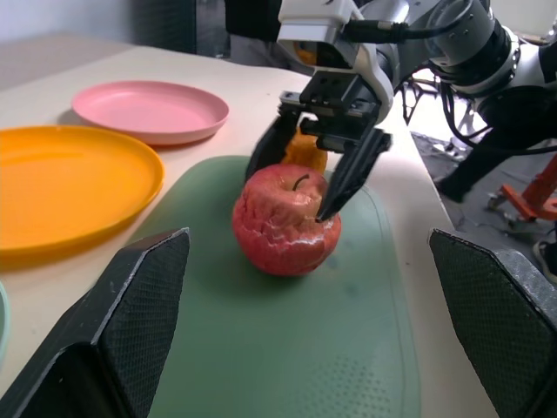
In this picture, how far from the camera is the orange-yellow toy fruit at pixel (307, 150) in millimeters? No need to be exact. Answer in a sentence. Its depth is about 302 mm.
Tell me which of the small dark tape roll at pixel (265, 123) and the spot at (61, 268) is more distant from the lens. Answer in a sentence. I don't see the small dark tape roll anywhere in the frame.
